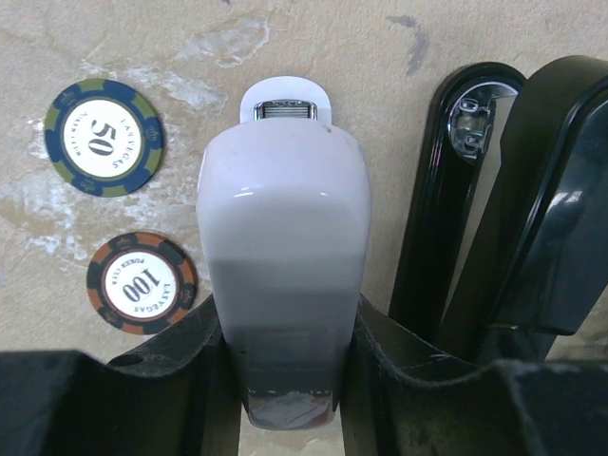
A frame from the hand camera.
In this photo, of the point at (141,114) and the point at (205,212), the more distant one is the point at (141,114).
In the comparison between the point at (191,403) and the point at (48,309), the closer to the camera is the point at (191,403).
The 3D distance between the point at (205,212) and the point at (191,403) comes to 0.030 m.
